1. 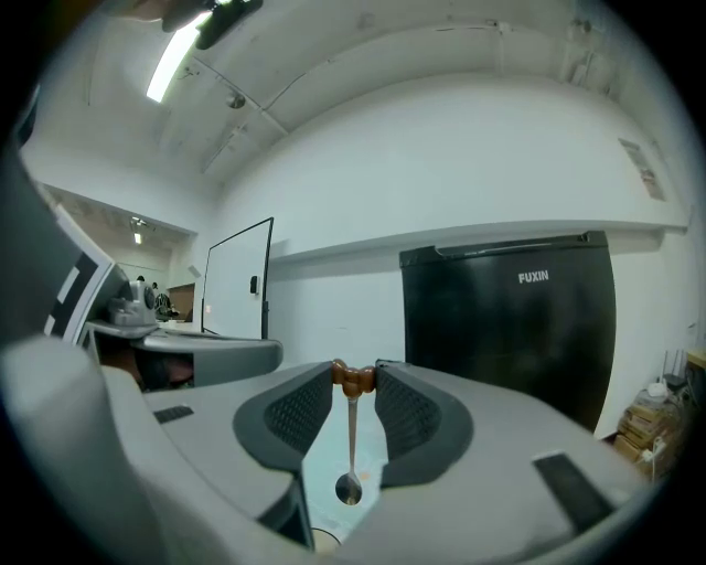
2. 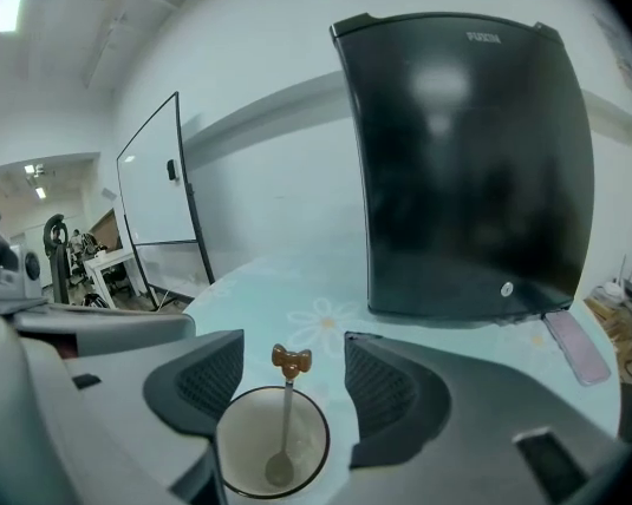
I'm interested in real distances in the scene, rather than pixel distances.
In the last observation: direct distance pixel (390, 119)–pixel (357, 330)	0.30 m
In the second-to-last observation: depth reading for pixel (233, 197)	1.82 m
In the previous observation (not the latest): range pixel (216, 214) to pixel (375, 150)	2.53 m
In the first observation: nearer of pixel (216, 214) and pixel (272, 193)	pixel (272, 193)
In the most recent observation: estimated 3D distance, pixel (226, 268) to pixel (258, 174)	0.76 m
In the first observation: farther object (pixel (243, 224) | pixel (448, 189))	pixel (243, 224)
